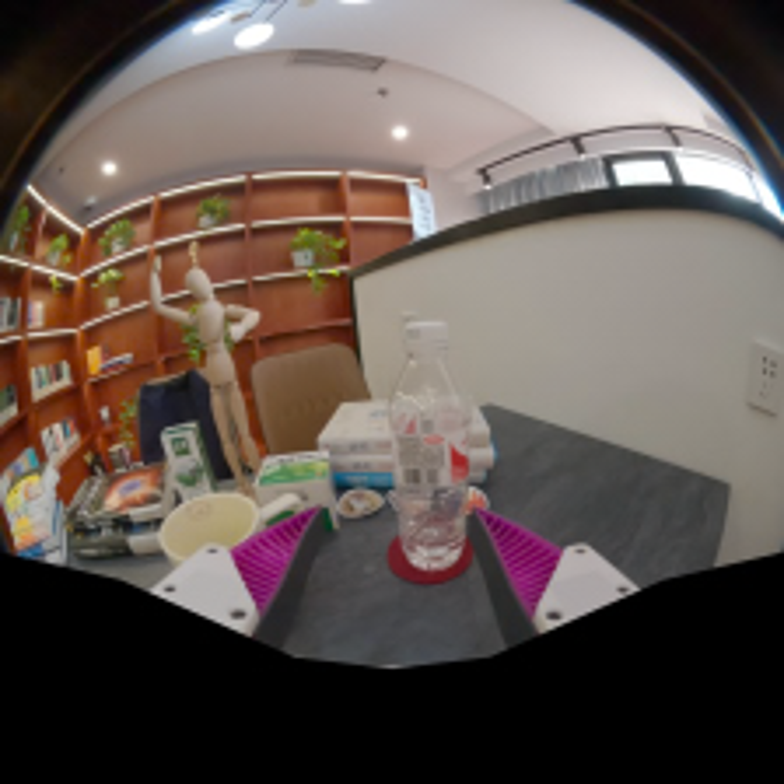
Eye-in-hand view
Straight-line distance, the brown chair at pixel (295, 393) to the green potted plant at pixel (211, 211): 182.2 cm.
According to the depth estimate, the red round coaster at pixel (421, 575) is 24.9 cm from the camera.
